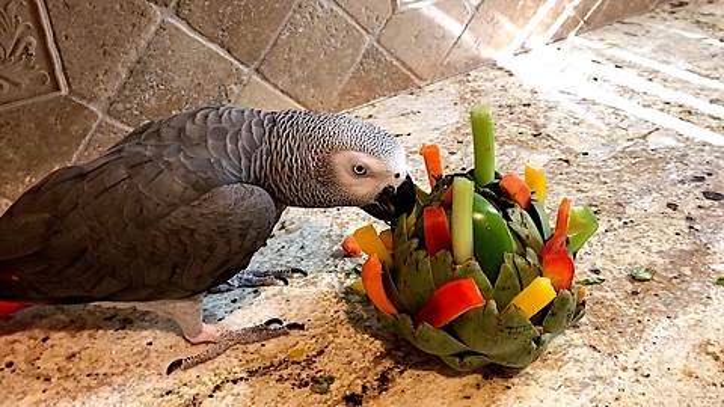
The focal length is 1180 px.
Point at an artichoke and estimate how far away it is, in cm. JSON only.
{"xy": [481, 269], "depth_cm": 59.6}
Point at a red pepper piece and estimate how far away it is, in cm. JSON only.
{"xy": [558, 252], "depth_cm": 60.4}
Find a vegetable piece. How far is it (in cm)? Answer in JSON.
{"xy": [489, 237], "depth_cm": 59.6}
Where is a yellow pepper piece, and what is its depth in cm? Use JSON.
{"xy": [534, 296], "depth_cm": 58.6}
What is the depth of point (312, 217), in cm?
78.0
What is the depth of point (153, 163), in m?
0.633
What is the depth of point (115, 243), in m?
0.622
